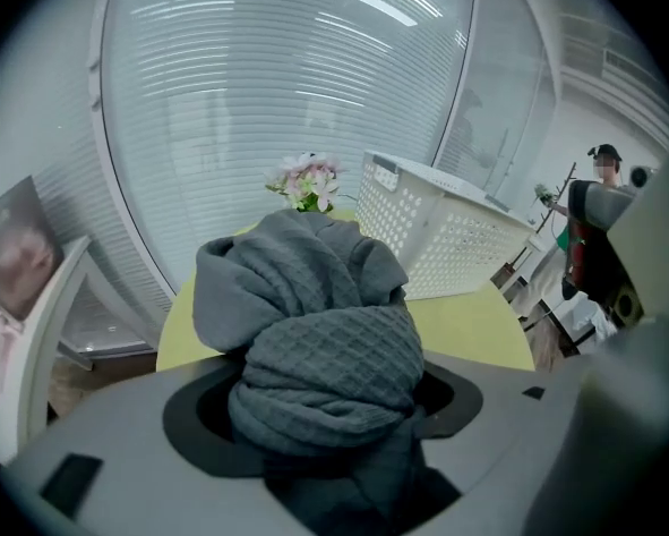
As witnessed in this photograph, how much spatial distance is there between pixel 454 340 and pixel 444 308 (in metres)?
0.067

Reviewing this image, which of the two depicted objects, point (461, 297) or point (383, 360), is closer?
point (383, 360)

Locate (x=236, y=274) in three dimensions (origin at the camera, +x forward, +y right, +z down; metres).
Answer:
(0.085, -0.054, 0.004)

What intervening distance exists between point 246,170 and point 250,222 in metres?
0.164

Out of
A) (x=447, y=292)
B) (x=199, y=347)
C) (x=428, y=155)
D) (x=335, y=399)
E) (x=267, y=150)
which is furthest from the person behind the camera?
(x=428, y=155)

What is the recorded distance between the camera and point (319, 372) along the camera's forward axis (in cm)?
6.4

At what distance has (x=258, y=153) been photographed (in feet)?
1.205

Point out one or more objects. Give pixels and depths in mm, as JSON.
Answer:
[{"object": "cloth", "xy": [333, 365], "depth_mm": 66}]

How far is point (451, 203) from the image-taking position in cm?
15.4

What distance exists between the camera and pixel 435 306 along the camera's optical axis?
304 millimetres

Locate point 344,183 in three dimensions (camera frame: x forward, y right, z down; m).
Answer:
(0.545, 0.036, -0.289)

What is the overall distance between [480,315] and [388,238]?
29.0 cm

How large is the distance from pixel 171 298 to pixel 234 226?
40.5 centimetres

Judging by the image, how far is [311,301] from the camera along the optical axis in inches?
3.56

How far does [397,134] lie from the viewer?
48.2 centimetres

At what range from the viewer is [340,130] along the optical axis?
0.412m

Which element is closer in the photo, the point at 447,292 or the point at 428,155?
the point at 447,292

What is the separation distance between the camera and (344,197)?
0.580m
